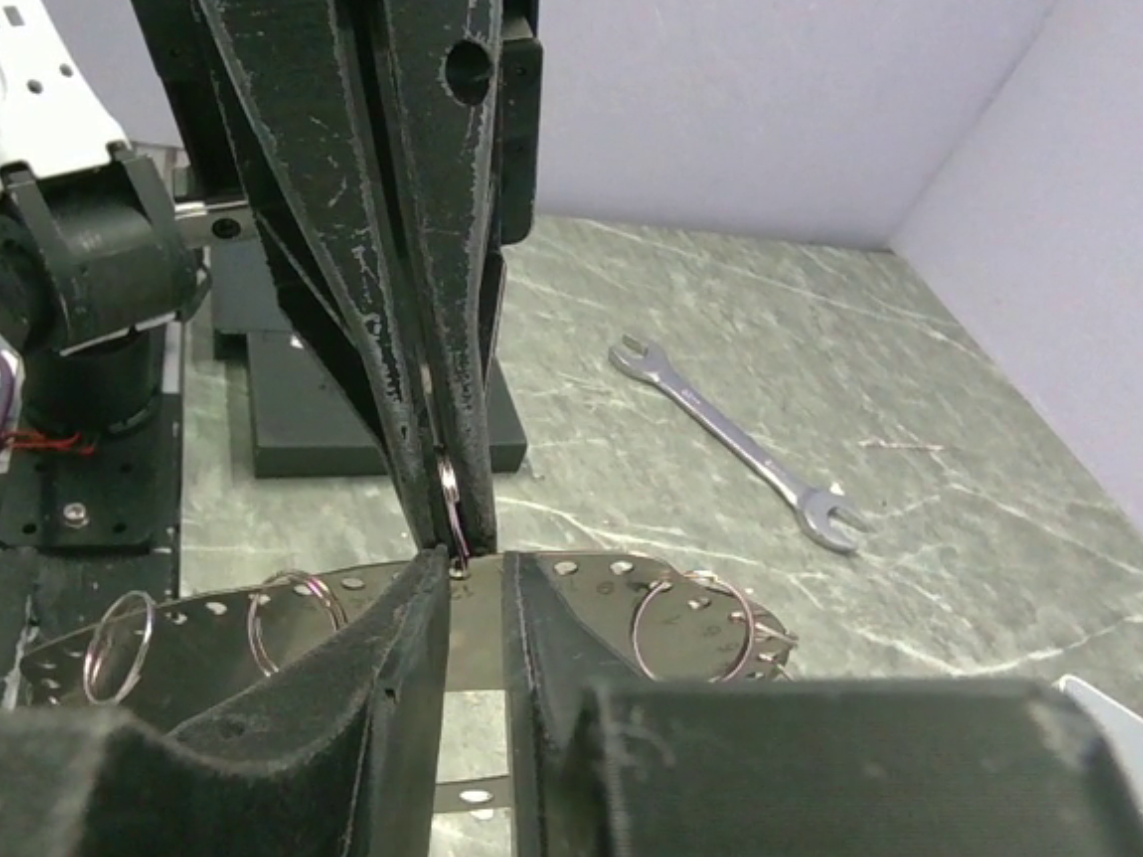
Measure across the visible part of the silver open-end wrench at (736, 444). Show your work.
True size ≈ 20.0 cm
Endpoints: (612, 346), (832, 520)
Size in the image = √((832 - 612)² + (520 - 346)²) = 280 px
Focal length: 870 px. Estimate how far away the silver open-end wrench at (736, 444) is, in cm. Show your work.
Distance from the camera = focal length · true size / size in the image = 870 · 20.0 / 280 = 62.1 cm
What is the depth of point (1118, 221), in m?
0.699
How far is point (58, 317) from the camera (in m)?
0.372
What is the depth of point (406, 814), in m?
0.094
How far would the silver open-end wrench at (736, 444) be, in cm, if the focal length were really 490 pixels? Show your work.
Distance from the camera = focal length · true size / size in the image = 490 · 20.0 / 280 = 35.0 cm
